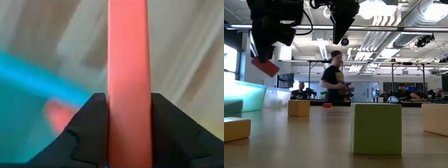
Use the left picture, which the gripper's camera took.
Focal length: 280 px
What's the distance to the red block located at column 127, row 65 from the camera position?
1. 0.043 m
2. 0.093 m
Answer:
2. 0.093 m
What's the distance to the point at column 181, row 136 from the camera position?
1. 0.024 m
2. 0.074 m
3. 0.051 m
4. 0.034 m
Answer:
2. 0.074 m
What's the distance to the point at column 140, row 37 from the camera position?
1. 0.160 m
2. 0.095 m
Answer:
2. 0.095 m
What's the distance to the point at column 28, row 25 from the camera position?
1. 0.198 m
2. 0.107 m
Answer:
1. 0.198 m
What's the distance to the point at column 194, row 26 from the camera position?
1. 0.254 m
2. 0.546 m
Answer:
1. 0.254 m
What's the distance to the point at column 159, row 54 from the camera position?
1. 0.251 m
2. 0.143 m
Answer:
1. 0.251 m
